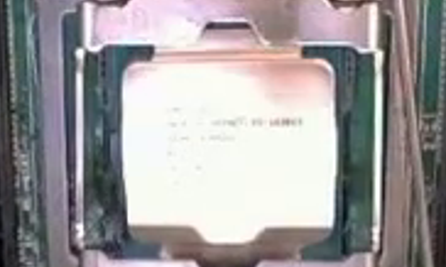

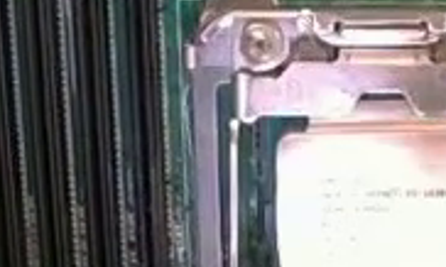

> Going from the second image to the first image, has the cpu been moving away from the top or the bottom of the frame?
The bottom
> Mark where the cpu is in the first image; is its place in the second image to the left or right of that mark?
Right
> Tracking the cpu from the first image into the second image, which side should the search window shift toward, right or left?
Right
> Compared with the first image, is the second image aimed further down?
No
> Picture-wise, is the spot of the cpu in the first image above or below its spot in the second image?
Above
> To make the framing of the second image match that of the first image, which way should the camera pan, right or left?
Right
